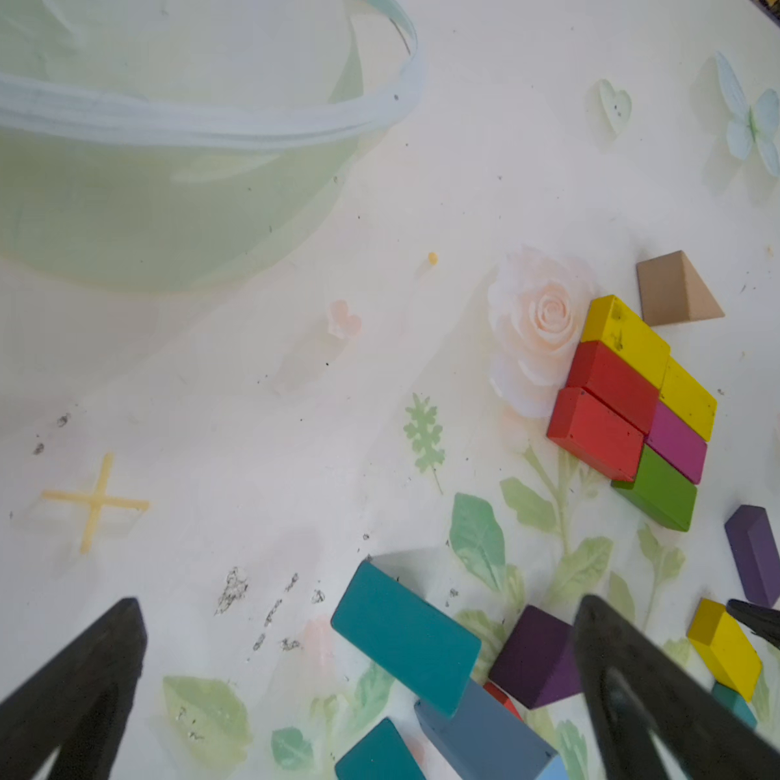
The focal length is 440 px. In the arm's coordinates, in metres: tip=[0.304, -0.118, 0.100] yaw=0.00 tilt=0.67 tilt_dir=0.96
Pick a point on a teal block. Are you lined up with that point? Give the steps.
Teal block: pixel (402, 635)
Where the gripper would land if lowered straight down: (270, 523)
Error right in the picture ≈ 0.050 m
Error up in the picture ≈ -0.043 m
Picture right, in the arm's axes = (cos(yaw), sin(yaw)) = (cos(0.00), sin(0.00)) = (1.000, 0.000)
Picture up, in the arm's axes = (-sin(yaw), cos(yaw)) = (0.000, 1.000)
Move = error right × picture right + error up × picture up = 0.050 × (1.000, 0.000) + (-0.043) × (0.000, 1.000) = (0.050, -0.043) m
Goal = tip + move = (0.304, -0.118) + (0.050, -0.043) = (0.354, -0.161) m
Length of the move = √(0.050² + (-0.043)²) = 0.066 m
Lined up (within 0.02 m)? 0.066 ≥ 0.02, so no
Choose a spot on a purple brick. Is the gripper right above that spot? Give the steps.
Purple brick: pixel (756, 557)
Where the gripper would land if lowered straight down: (270, 523)
Error right in the picture ≈ 0.346 m
Error up in the picture ≈ -0.056 m
Picture right, in the arm's axes = (cos(yaw), sin(yaw)) = (cos(0.00), sin(0.00)) = (1.000, 0.000)
Picture up, in the arm's axes = (-sin(yaw), cos(yaw)) = (0.000, 1.000)
Move = error right × picture right + error up × picture up = 0.346 × (1.000, 0.000) + (-0.056) × (0.000, 1.000) = (0.346, -0.056) m
Goal = tip + move = (0.304, -0.118) + (0.346, -0.056) = (0.650, -0.174) m
Length of the move = √(0.346² + (-0.056)²) = 0.351 m
Lined up (within 0.02 m)? 0.351 ≥ 0.02, so no
